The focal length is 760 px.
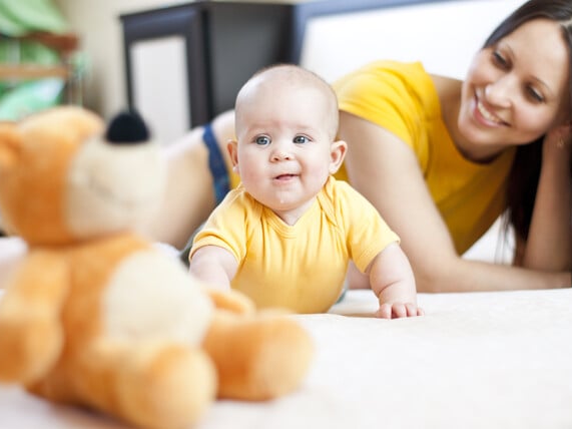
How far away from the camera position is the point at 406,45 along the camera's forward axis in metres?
2.25

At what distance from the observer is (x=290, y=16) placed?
2.96m

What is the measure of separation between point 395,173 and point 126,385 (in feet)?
3.10

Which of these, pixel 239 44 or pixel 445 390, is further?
pixel 239 44

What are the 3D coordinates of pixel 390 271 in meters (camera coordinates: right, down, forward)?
(0.15, 0.08, 1.10)

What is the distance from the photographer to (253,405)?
0.66 metres

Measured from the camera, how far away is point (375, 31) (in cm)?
234

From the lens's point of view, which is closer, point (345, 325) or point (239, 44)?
point (345, 325)

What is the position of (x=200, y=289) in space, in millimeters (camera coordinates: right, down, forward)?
(-78, 68, 697)

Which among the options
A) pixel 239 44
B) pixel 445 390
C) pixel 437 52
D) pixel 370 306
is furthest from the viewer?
pixel 239 44

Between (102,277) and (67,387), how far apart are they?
4.1 inches

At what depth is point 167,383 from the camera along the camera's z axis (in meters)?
0.54

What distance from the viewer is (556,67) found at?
1350 millimetres

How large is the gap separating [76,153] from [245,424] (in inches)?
10.2

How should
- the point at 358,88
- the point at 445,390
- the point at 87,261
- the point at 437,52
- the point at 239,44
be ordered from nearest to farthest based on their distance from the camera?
the point at 87,261 < the point at 445,390 < the point at 358,88 < the point at 437,52 < the point at 239,44

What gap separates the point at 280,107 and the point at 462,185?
28.2 inches

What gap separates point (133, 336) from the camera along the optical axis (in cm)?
61

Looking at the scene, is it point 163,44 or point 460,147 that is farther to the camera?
point 163,44

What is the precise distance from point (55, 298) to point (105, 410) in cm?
10

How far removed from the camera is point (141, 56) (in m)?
3.16

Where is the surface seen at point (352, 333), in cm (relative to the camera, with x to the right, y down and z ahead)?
(8, 14, 92)

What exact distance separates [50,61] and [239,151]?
3.25 metres

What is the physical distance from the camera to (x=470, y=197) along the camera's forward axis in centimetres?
168
